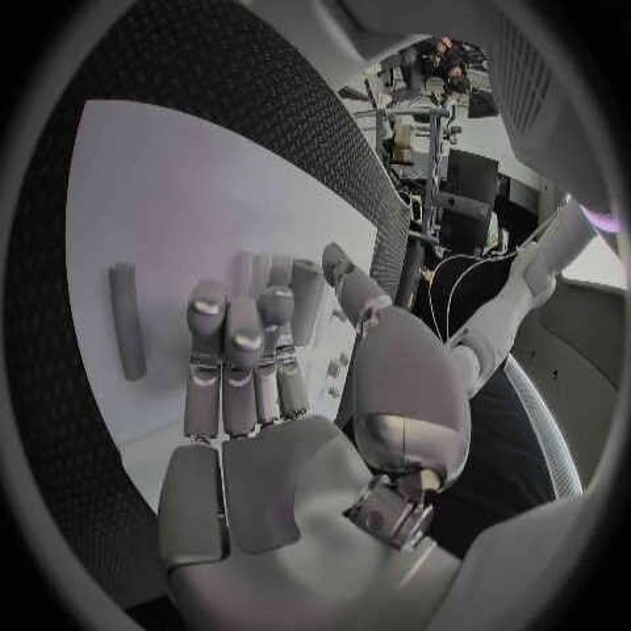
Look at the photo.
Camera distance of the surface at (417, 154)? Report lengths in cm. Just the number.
189.2
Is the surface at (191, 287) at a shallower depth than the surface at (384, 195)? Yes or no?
Yes
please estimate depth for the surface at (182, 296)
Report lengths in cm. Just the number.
9.5
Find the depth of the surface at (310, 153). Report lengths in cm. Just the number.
14.4
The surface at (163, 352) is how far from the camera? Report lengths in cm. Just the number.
9.1
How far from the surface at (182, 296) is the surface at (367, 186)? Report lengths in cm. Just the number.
27.8
